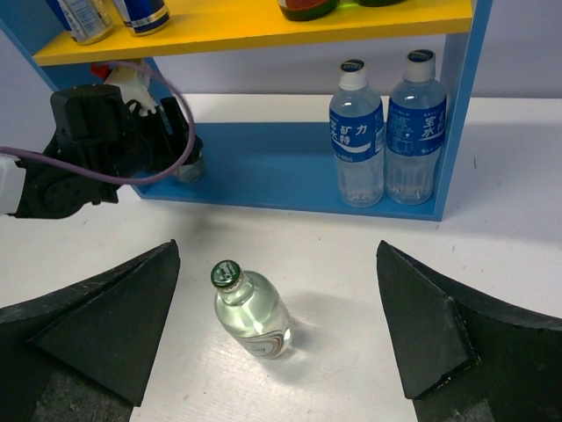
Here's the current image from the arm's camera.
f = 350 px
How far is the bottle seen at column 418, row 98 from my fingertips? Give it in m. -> Distance is 0.293 metres.
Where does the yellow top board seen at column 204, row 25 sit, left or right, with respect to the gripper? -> Left, that's it.
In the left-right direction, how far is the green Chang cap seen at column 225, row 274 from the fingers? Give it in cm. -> Looks like 4.9 centimetres to the left.
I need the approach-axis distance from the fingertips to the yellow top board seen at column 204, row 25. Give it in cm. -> 30.3 centimetres forward.
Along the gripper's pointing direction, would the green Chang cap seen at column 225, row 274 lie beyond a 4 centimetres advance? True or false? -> true
